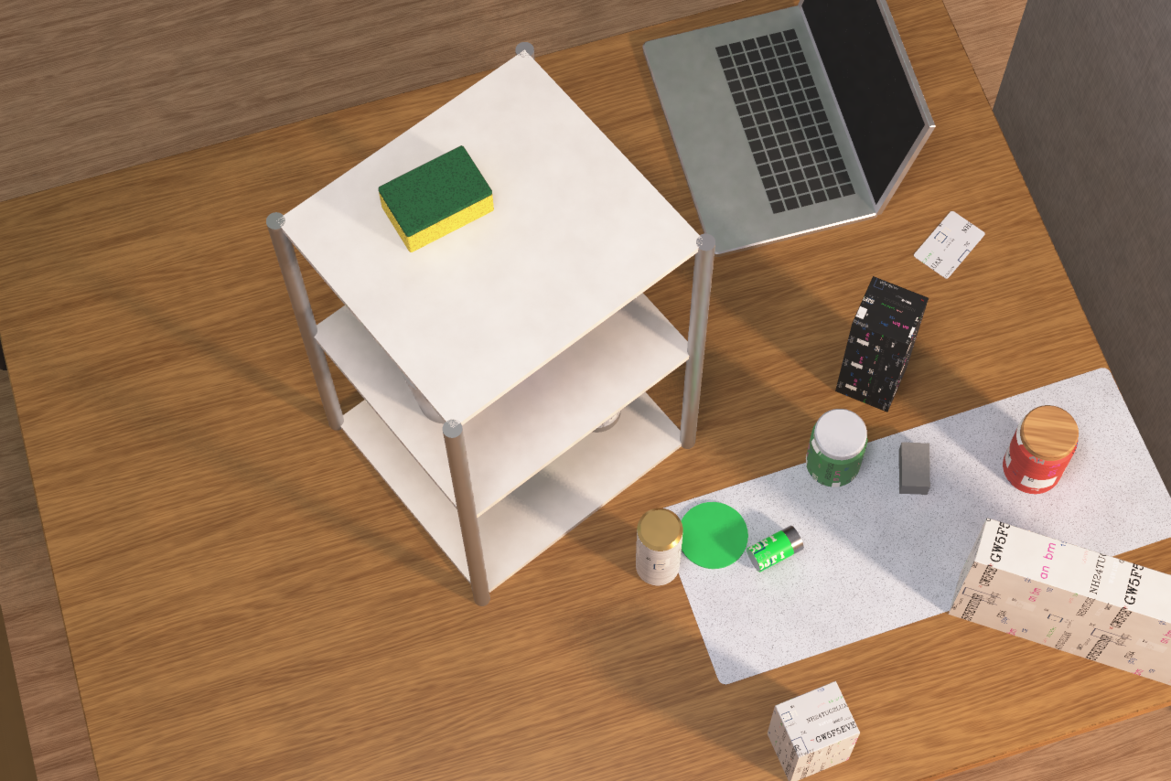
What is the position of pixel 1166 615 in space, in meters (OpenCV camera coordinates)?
(0.639, 0.248, 2.317)

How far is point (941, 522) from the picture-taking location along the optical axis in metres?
2.571

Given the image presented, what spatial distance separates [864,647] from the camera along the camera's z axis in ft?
8.230

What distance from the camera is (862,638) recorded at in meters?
2.513

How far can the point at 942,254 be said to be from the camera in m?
2.718

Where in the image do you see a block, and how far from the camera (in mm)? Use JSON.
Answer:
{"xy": [914, 468], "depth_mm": 2571}

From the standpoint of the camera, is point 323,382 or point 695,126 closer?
point 323,382

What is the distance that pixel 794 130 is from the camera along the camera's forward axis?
278.1 centimetres

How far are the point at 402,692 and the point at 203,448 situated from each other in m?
0.406

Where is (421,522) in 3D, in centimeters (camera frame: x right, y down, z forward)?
(-20.0, 16.1, 256.8)

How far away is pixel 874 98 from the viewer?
2682mm

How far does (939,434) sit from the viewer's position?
261.7cm

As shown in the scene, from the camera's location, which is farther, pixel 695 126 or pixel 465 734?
pixel 695 126

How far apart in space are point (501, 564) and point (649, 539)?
0.217 meters

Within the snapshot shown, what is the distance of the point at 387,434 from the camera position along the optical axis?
2.615 meters

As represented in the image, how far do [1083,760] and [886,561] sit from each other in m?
0.828

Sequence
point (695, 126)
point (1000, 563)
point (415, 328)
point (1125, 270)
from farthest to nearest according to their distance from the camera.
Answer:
1. point (1125, 270)
2. point (695, 126)
3. point (1000, 563)
4. point (415, 328)

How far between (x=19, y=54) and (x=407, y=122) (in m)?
1.207

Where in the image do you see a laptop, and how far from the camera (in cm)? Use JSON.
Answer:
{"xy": [790, 119], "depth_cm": 278.7}
